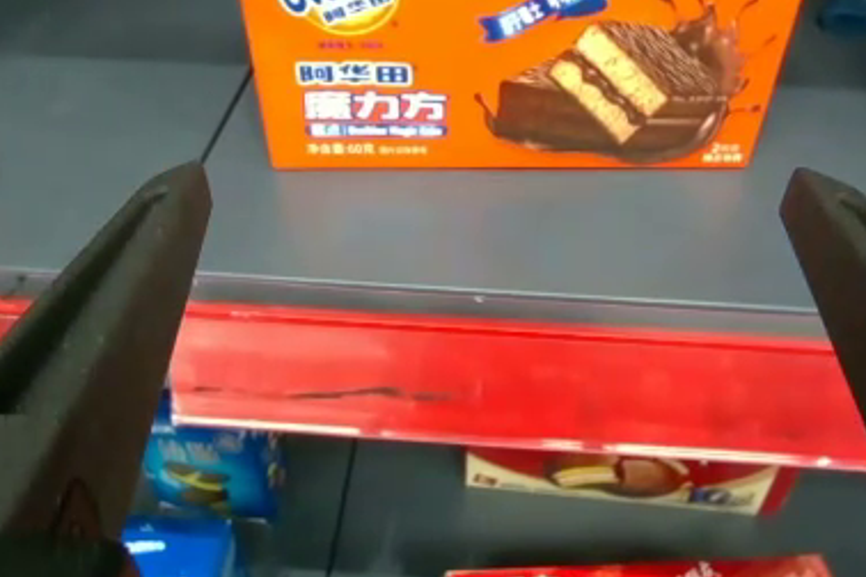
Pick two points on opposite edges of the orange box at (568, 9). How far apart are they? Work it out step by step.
True size ≈ 17.8 cm
Opposite edges: (243, 9), (798, 9)
Size in the image = 798 − 243 = 555 px
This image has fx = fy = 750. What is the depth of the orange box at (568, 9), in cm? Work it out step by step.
Distance = focal length × true size ÷ size in the image = 750 × 17.8 ÷ 555 = 24.1 cm
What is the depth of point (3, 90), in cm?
32.5
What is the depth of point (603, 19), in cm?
24.2
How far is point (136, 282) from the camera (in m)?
0.092
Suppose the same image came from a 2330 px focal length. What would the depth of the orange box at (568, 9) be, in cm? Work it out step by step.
Distance = focal length × true size ÷ size in the image = 2330 × 17.8 ÷ 555 = 74.7 cm
